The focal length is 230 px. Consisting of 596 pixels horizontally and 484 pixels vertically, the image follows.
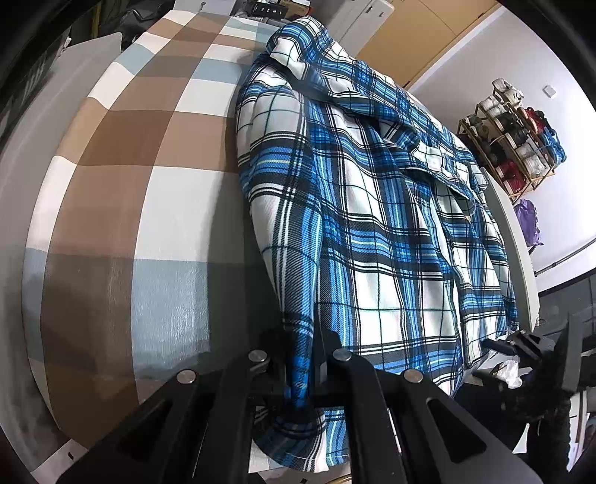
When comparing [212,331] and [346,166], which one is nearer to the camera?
[212,331]

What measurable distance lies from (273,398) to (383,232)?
129mm

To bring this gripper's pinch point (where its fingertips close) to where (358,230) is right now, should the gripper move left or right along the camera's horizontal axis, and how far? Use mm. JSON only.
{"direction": "right", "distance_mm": 39}

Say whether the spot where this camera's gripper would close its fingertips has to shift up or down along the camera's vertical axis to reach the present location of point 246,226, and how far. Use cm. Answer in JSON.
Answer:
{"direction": "up", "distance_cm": 5.0}

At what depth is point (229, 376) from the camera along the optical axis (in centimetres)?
6.6

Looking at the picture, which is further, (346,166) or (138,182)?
(346,166)

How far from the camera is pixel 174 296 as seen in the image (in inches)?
3.99

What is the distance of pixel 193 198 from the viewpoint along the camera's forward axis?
121mm

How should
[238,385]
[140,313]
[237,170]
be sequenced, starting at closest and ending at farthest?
[238,385], [140,313], [237,170]

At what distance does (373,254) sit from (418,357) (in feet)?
0.267

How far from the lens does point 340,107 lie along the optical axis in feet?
0.634

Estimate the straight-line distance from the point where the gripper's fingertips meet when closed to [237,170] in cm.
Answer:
9.7

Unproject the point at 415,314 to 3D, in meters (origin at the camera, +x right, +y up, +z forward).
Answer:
(0.084, -0.044, 0.144)

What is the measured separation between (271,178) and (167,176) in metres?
0.069

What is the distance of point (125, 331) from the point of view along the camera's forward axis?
0.276 feet

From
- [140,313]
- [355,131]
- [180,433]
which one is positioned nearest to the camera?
[180,433]

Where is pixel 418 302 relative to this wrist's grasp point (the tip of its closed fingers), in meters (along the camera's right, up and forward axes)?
(0.088, -0.001, 0.018)

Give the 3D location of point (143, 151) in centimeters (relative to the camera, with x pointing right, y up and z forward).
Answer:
(-9.9, 6.6, 11.4)

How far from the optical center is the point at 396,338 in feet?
0.428

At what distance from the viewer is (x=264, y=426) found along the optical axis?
0.074 m

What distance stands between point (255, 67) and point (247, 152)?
124mm

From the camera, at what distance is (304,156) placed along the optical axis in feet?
0.362

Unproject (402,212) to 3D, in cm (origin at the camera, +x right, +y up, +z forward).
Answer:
(8.2, 3.2, 16.6)

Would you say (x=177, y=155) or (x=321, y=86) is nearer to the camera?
(x=177, y=155)

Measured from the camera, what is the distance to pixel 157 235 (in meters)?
0.105

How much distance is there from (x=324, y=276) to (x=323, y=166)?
83mm

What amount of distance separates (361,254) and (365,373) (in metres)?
0.083
